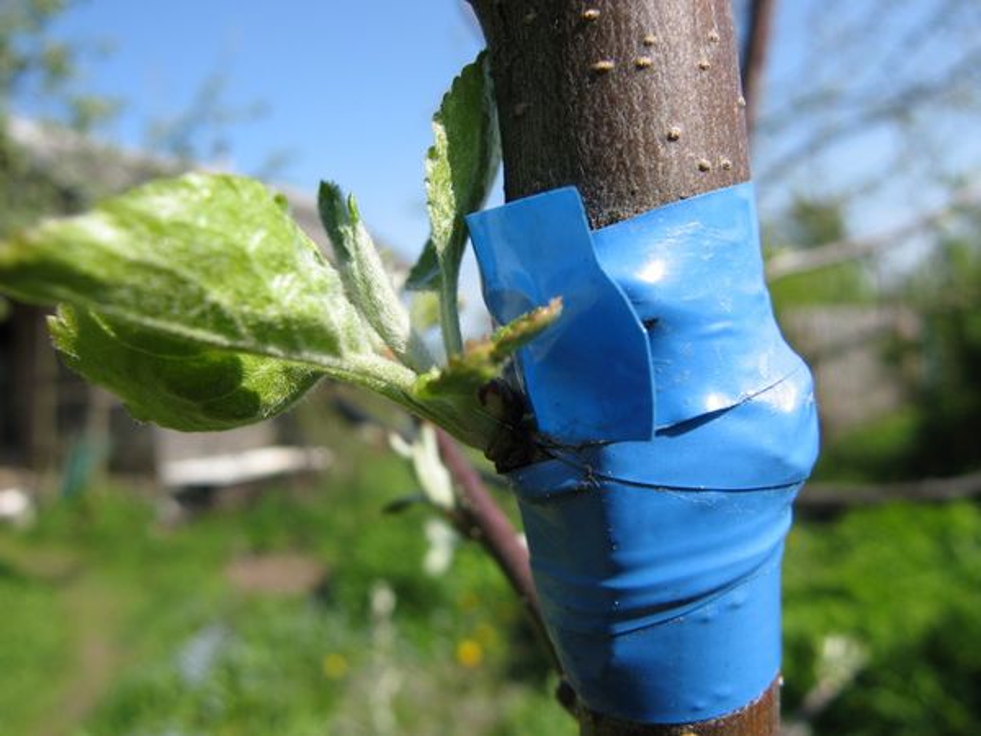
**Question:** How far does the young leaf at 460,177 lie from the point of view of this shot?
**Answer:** 10.1 cm.

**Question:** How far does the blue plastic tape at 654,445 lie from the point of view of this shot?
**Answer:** 10.0 cm.

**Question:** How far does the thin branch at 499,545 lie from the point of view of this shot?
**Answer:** 14.6 cm.

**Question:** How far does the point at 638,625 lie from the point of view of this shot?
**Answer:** 10.4 cm.

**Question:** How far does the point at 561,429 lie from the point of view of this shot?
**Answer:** 9.8 cm.

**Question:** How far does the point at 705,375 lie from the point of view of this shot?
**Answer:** 10.1 cm.

